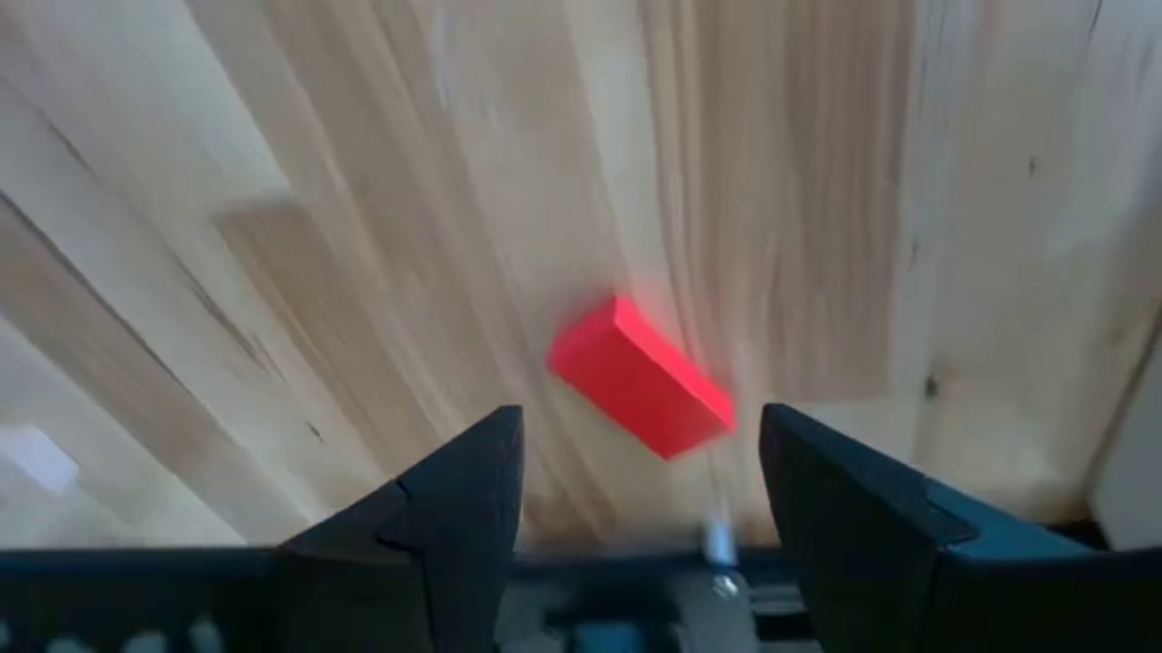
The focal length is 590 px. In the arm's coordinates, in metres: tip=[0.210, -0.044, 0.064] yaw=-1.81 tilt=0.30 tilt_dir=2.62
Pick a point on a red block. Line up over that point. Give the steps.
Red block: pixel (614, 360)
Where the gripper would land: (653, 228)
Offset right in the picture ≈ -0.010 m
Offset up in the picture ≈ -0.040 m
Picture right, in the arm's axes = (cos(yaw), sin(yaw)) = (cos(-1.81), sin(-1.81)) = (-0.237, -0.972)
Picture up, in the arm's axes = (-sin(yaw), cos(yaw)) = (0.972, -0.237)
Move = offset right * picture right + offset up * picture up = -0.010 * (-0.237, -0.972) + (-0.040) * (0.972, -0.237) = (-0.037, 0.019) m
Target = tip + move = (0.210, -0.044) + (-0.037, 0.019) = (0.173, -0.025) m
Length of the move = sqrt((-0.037)^2 + 0.019^2) = 0.042 m
Lined up to begin with (within 0.02 m)? 0.042 >= 0.02, so no
